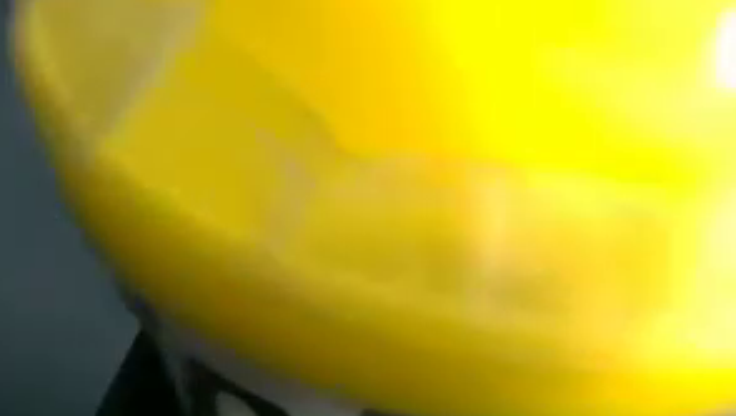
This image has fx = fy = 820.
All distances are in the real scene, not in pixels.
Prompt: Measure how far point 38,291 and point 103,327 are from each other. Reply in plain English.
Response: Measured point to point, point 38,291 and point 103,327 are 0.025 m apart.

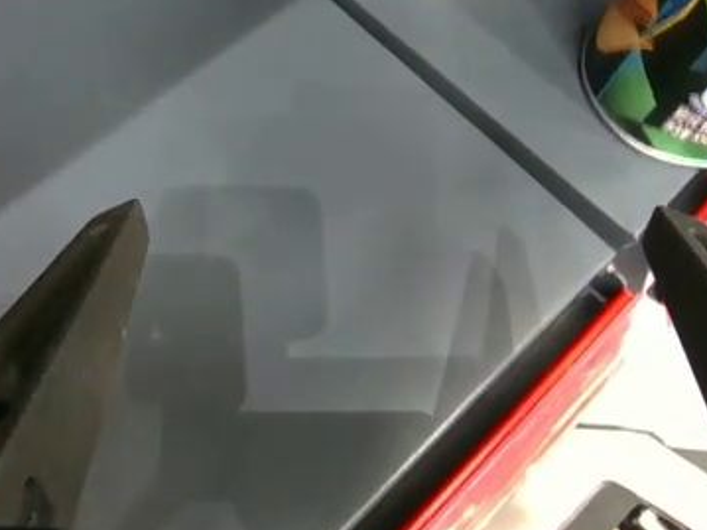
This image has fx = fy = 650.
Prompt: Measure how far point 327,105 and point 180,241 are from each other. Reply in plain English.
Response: Measured point to point, point 327,105 and point 180,241 are 0.064 m apart.

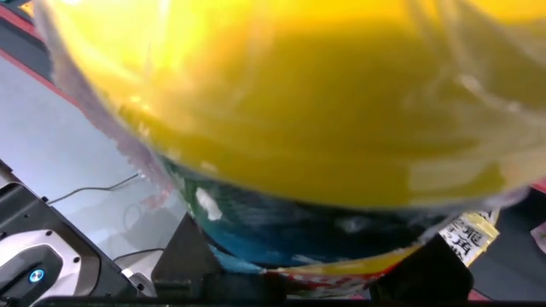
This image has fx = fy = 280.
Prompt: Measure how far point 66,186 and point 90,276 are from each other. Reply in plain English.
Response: Measured point to point, point 66,186 and point 90,276 are 1.109 m apart.

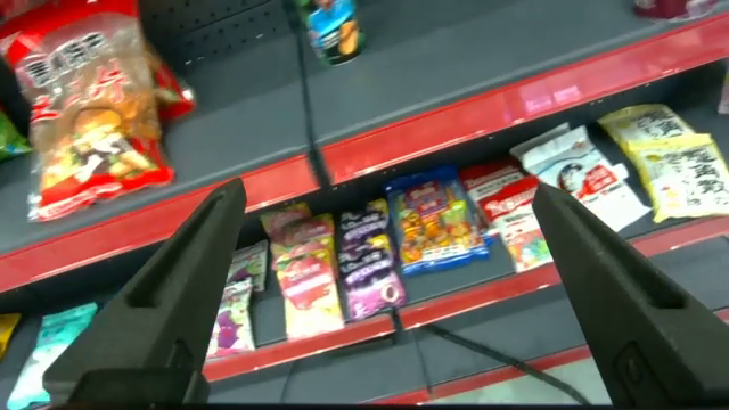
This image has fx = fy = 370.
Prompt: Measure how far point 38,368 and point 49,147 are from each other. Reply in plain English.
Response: Measured point to point, point 38,368 and point 49,147 are 0.636 m apart.

